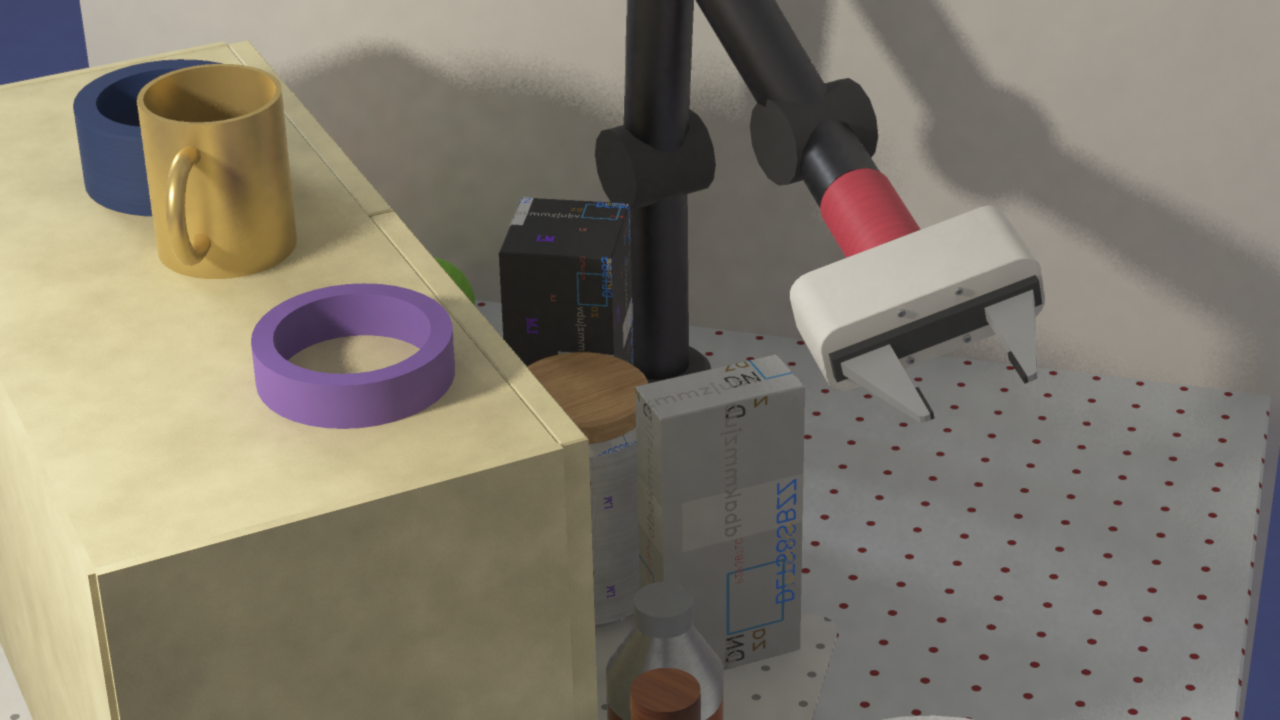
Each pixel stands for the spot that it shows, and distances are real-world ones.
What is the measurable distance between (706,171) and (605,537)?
27.1cm

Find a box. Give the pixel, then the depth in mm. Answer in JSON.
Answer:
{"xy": [726, 502], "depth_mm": 1391}

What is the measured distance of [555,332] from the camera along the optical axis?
1491mm

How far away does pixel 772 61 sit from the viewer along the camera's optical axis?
1497mm

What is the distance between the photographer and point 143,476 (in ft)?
3.785

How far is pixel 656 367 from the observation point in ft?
5.444

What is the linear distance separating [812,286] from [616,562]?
0.670 feet

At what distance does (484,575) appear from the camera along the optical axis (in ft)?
3.877

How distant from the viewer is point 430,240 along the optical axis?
5.952 ft

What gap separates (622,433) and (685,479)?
68 millimetres

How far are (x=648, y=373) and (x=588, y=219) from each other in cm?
19.0

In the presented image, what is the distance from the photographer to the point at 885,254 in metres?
1.400

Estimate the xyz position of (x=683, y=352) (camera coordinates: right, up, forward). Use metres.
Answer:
(0.029, 0.005, 1.663)

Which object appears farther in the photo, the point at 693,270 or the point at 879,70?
the point at 693,270

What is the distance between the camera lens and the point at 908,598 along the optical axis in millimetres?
1512

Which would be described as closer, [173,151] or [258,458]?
[258,458]

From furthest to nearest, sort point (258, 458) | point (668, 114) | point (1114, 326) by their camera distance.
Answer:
point (1114, 326) > point (668, 114) > point (258, 458)

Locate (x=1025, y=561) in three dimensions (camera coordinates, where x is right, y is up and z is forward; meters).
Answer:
(0.236, -0.123, 1.542)
